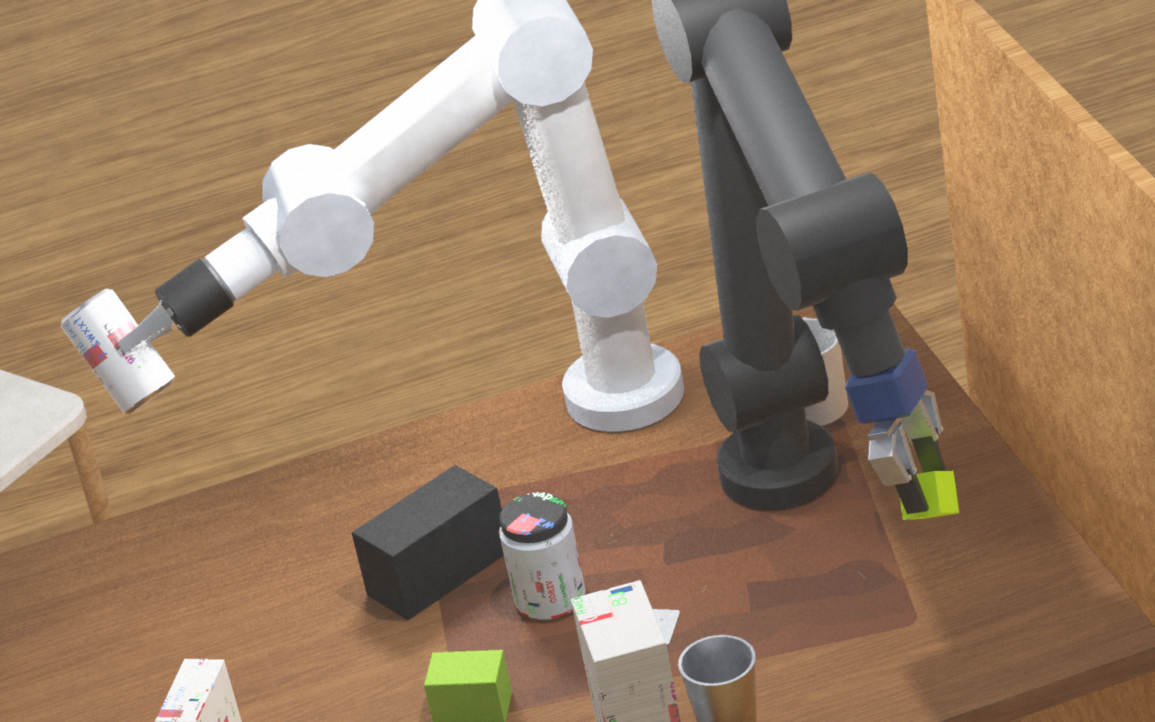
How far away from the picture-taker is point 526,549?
3.228 metres

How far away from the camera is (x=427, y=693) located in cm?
314.8

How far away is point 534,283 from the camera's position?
5118mm

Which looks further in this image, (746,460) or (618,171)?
(618,171)

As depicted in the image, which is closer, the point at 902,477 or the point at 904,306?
the point at 902,477

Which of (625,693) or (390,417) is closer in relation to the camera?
(625,693)

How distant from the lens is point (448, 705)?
3.153 meters

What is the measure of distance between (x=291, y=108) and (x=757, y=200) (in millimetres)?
2661

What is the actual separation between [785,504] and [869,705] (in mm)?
332

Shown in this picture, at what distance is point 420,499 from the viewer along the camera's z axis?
3.346m

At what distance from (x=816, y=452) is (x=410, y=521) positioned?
0.437m

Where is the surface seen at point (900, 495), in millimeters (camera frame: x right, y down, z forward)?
(295, 122, 2926)

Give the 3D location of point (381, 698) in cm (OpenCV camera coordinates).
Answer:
(-19.7, 34.0, 322.3)

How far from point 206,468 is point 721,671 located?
189.5cm

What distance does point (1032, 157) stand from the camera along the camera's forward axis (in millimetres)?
3383

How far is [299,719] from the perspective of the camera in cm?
321.6

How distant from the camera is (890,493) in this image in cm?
336.9
